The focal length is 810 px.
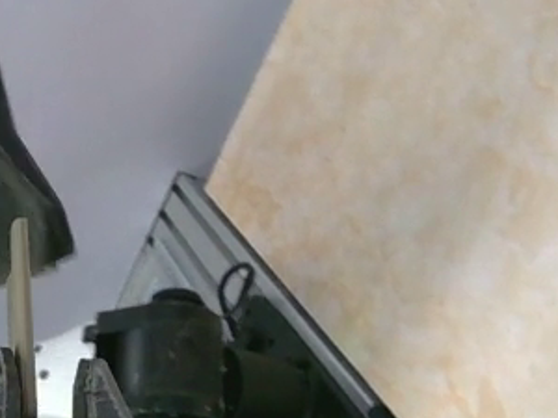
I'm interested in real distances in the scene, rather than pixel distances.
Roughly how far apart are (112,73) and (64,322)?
10.72 inches

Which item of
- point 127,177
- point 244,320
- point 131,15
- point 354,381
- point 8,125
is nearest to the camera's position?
point 8,125

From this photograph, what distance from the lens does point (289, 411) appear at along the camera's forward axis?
514mm

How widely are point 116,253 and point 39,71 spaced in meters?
0.21

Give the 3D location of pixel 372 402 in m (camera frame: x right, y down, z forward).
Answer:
(0.054, 0.117, 0.505)

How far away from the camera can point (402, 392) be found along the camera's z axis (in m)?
0.49

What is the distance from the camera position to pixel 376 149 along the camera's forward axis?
0.57 meters

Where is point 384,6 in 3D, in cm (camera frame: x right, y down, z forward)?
(6.7, -14.0, 60.1)

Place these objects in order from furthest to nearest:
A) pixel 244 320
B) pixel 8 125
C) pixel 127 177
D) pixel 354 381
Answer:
pixel 127 177 → pixel 244 320 → pixel 354 381 → pixel 8 125

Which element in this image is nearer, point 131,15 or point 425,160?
point 425,160

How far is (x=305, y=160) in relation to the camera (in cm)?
62.8

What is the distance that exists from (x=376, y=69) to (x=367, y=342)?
7.50 inches

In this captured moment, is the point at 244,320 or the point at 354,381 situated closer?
the point at 354,381

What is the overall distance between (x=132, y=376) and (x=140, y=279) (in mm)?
360

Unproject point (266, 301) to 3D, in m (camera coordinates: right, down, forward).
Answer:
(-0.011, 0.069, 0.610)

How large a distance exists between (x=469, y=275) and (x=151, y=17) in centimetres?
38.3

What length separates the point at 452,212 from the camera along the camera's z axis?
49.7cm

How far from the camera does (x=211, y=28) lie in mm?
744

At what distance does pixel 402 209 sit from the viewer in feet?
1.74

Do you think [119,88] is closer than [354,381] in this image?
No

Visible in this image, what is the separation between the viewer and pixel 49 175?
0.74m

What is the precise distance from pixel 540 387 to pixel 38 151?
479 millimetres

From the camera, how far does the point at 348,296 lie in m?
0.55
